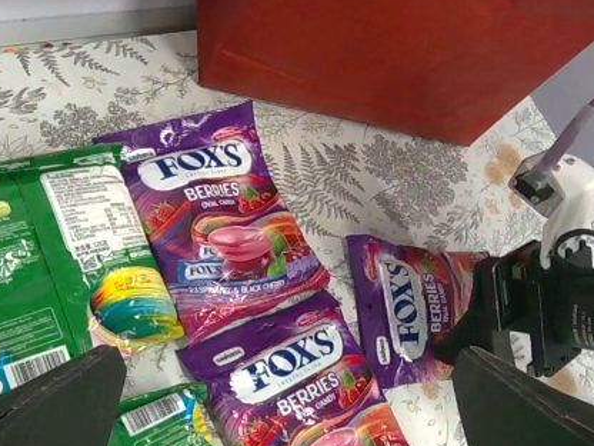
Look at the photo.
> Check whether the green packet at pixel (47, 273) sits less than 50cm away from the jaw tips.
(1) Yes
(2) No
1
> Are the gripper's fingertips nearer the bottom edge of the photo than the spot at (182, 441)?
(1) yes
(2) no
2
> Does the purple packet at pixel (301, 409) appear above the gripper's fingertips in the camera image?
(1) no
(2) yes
1
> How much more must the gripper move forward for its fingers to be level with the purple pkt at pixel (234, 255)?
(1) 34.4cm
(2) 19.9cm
2
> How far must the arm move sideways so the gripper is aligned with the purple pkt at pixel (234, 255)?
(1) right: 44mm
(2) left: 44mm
2
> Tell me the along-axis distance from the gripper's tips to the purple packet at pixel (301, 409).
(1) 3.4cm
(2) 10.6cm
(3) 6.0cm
2
